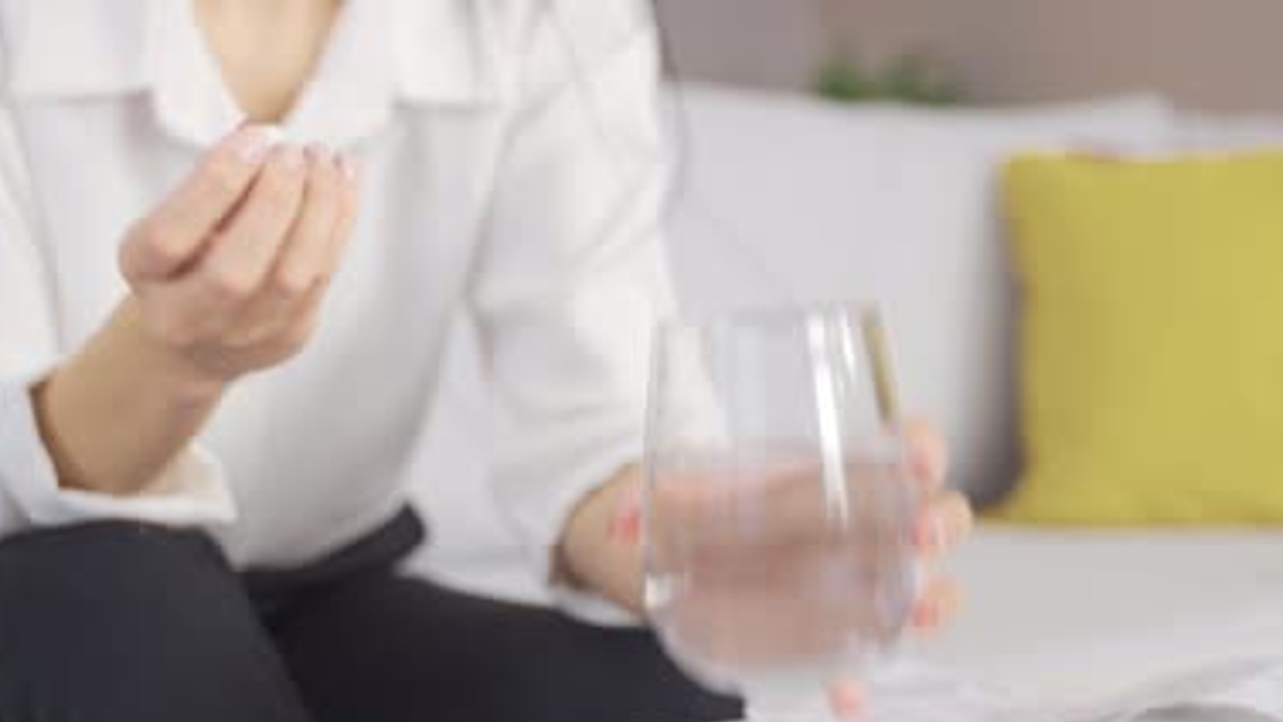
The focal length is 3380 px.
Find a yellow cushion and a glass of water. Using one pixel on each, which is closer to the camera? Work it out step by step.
Yellow cushion: pixel (1267, 332), depth ≈ 270.2 cm
Glass of water: pixel (777, 498), depth ≈ 106.1 cm
Compare the depths: 106.1 < 270.2
Closer to the camera: glass of water
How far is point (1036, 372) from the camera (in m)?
2.82
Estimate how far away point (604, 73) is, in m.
1.74
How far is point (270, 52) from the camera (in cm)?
164.3
